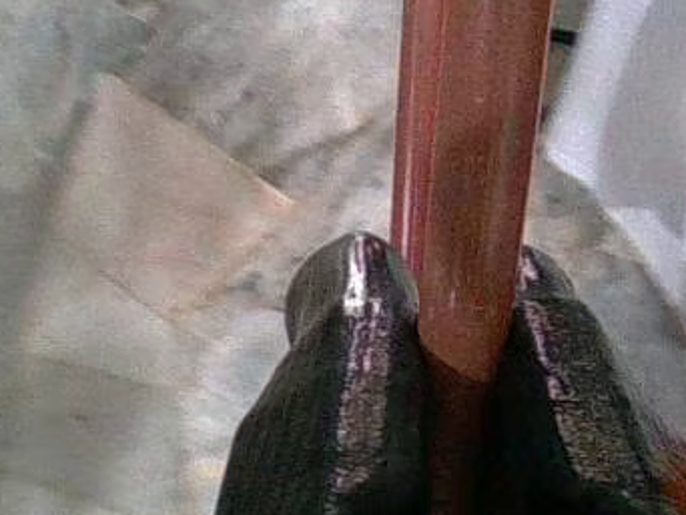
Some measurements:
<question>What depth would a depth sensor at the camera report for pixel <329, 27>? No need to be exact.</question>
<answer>102 cm</answer>
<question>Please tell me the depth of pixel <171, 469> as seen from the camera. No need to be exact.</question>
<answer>75 cm</answer>
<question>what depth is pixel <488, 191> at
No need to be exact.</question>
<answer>7 cm</answer>
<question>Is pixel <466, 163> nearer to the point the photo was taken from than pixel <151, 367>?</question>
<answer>Yep</answer>
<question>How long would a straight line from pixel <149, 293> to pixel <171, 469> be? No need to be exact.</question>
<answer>18 cm</answer>
